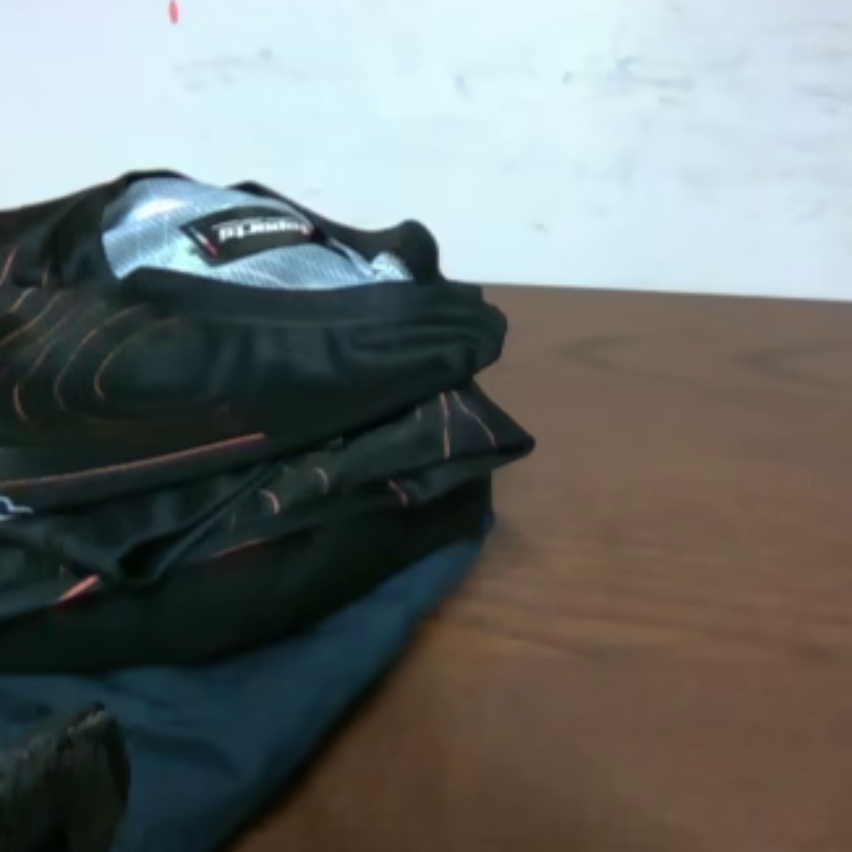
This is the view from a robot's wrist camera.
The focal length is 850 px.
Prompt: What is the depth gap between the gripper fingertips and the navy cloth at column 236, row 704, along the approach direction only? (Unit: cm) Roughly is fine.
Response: ~11cm

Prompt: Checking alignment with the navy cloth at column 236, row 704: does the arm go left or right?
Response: left

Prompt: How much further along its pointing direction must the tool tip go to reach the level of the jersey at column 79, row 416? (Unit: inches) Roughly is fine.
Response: ~6in

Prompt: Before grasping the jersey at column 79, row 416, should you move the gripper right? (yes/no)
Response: no

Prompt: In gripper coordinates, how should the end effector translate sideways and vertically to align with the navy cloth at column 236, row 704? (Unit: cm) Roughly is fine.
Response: left: 8cm and down: 10cm

